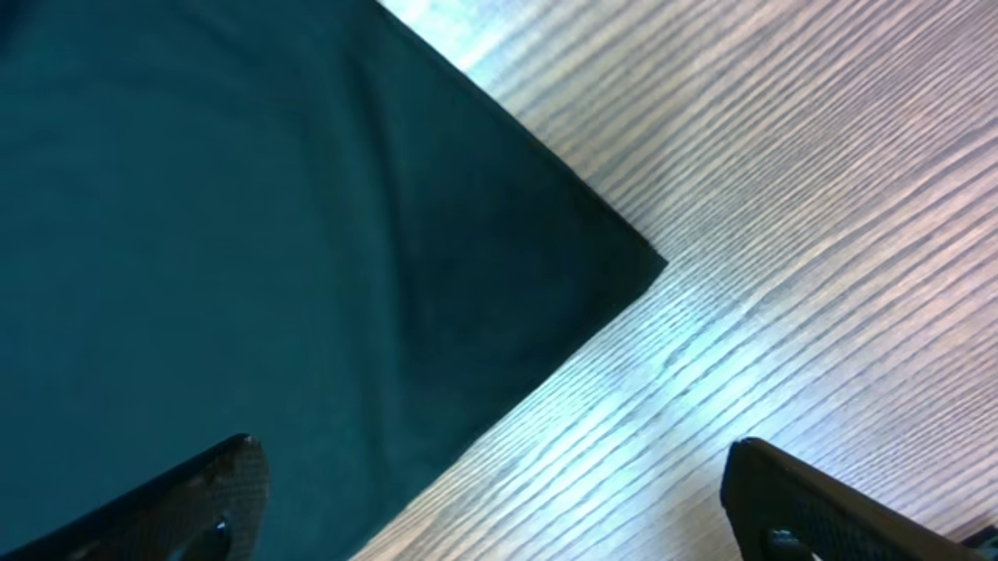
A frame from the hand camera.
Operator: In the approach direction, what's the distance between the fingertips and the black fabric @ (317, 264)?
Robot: 14.2 centimeters
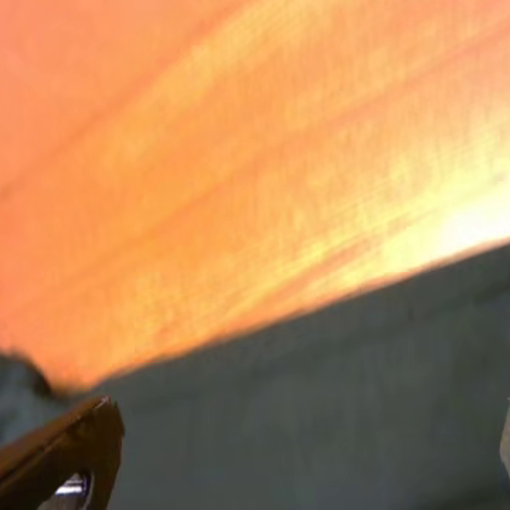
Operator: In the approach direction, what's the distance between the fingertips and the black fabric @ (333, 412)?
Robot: 14.3 centimeters
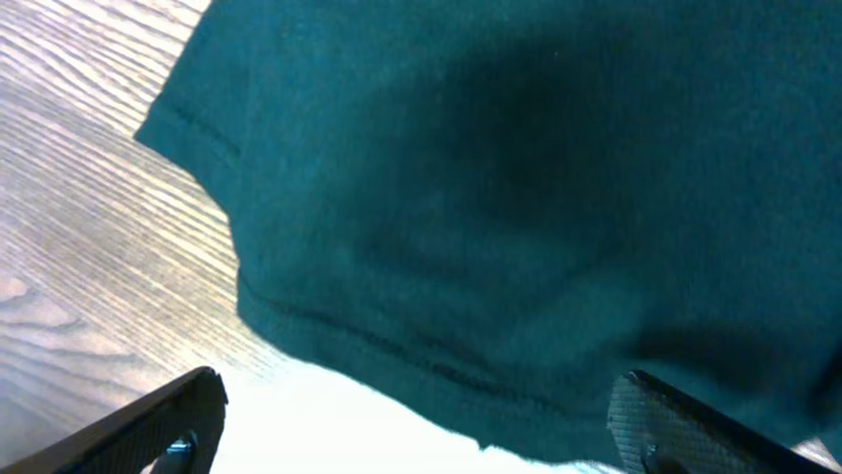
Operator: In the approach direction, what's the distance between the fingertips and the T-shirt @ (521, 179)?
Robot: 3.6 centimeters
